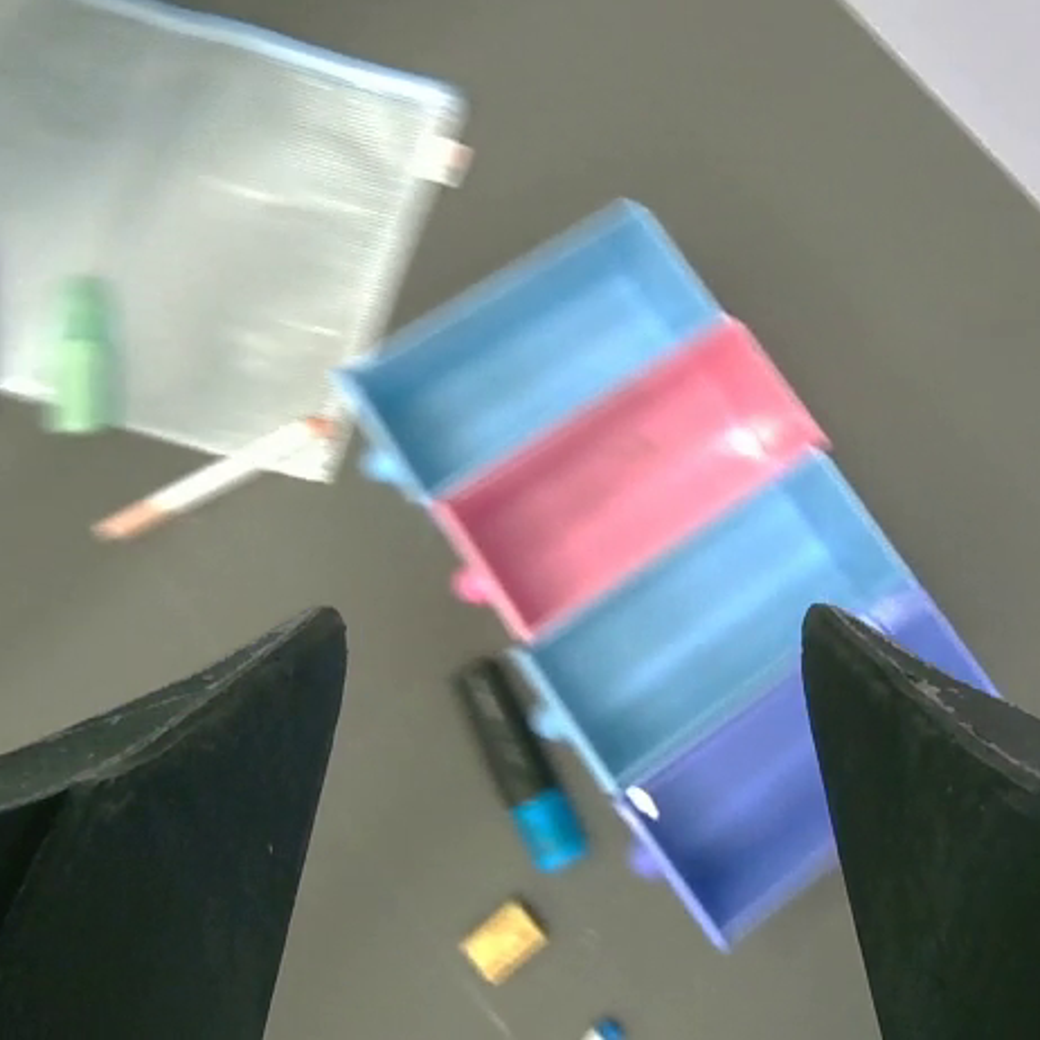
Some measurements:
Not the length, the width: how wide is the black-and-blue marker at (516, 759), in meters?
0.027 meters
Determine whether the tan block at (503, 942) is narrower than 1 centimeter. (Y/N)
N
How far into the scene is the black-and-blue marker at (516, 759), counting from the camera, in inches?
17.2 inches
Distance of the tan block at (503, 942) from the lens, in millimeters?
421 millimeters
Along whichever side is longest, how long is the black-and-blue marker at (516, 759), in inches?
4.2 inches
